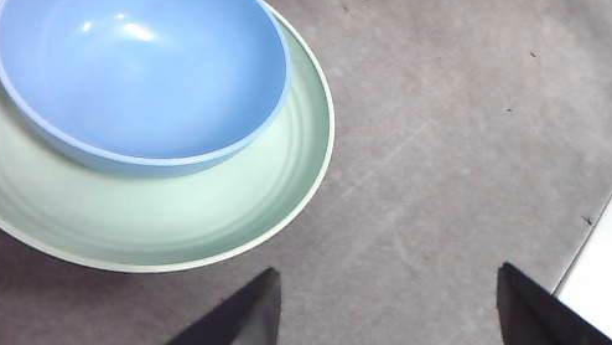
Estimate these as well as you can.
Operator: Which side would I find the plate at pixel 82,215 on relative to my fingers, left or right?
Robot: left
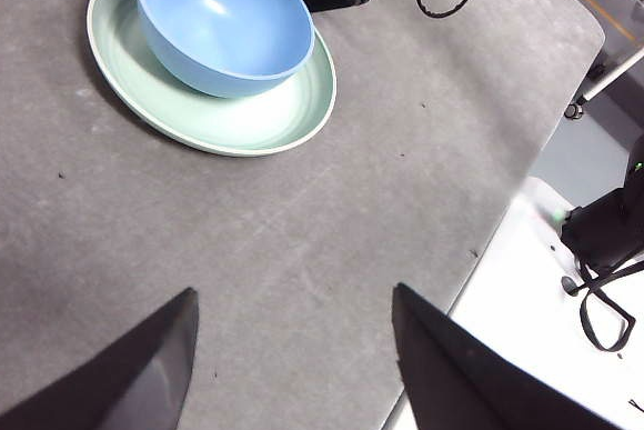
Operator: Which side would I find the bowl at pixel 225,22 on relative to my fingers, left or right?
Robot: left
